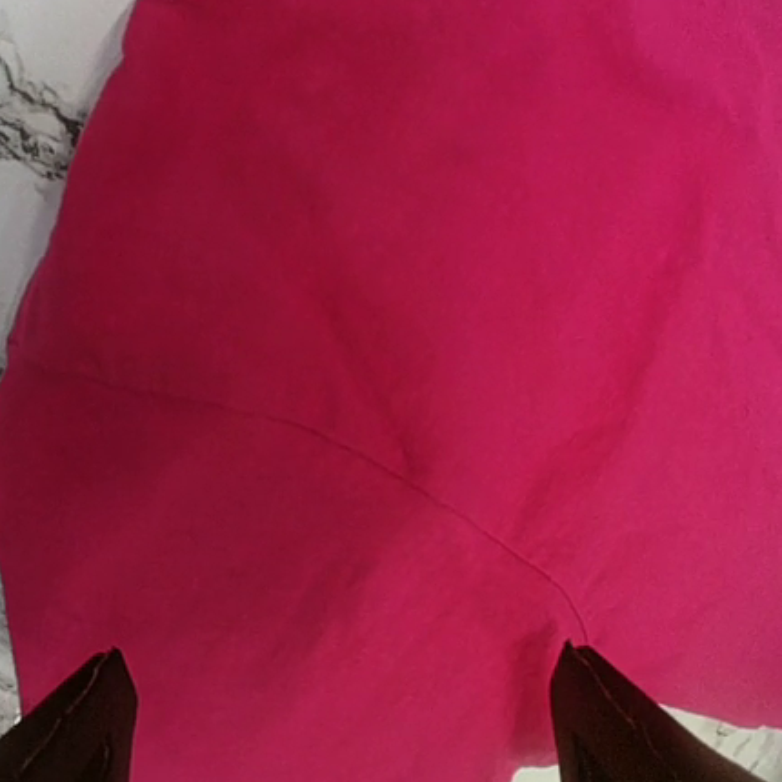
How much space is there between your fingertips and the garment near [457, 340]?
~3.1 in.
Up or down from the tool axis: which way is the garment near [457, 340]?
Up.
